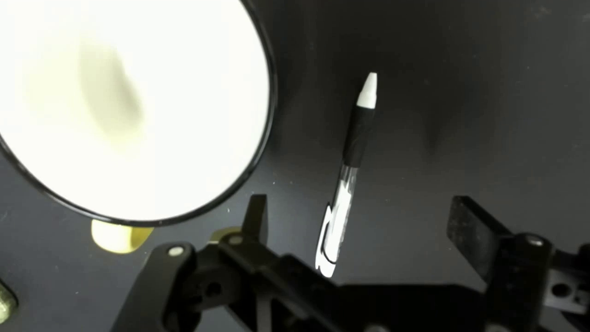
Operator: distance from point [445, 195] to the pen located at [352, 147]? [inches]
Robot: Best guess: 2.8 in.
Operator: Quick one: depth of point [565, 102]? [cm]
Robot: Around 20.3 cm.
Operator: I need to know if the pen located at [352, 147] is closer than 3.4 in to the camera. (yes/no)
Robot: No
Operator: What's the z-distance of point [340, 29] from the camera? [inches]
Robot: Point [340, 29] sits about 7.3 in away.
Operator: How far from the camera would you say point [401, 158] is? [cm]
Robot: 21.0 cm from the camera.
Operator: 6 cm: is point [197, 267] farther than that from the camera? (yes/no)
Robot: Yes
